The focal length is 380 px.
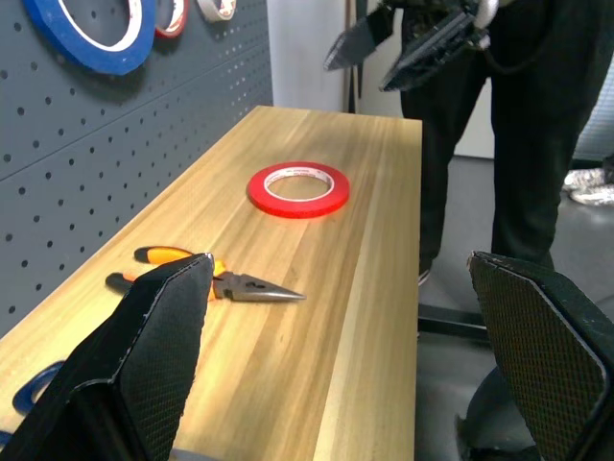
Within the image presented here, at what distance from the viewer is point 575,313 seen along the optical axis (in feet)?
0.22

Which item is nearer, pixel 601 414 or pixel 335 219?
pixel 601 414

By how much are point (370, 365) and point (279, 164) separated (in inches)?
11.24

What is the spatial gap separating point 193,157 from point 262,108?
0.22m

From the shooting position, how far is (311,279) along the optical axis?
1.024 feet

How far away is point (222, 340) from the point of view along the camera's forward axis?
10.29 inches

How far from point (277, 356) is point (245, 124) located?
42.5cm

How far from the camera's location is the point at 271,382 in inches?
9.30

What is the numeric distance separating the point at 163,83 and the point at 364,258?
29.2cm

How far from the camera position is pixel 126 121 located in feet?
1.20

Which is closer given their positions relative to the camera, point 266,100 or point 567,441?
point 567,441

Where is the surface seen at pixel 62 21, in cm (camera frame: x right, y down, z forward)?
(-16.7, -14.6, 25.5)

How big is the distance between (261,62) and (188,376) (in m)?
0.67

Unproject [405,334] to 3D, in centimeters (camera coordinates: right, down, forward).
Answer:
(7.1, 7.2, 26.8)

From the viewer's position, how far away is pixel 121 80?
13.61 inches

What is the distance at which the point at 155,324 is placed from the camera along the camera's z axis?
0.227 feet

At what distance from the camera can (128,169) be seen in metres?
0.38

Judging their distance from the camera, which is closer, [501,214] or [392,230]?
[392,230]

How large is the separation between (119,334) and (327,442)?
17.9 centimetres

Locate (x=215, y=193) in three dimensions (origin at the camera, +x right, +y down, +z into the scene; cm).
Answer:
(-9.9, -4.5, 41.6)

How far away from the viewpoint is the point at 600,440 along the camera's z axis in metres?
0.06

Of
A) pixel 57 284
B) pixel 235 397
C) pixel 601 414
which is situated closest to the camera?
pixel 601 414

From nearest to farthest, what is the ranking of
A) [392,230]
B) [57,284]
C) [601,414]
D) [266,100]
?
[601,414] < [57,284] < [392,230] < [266,100]
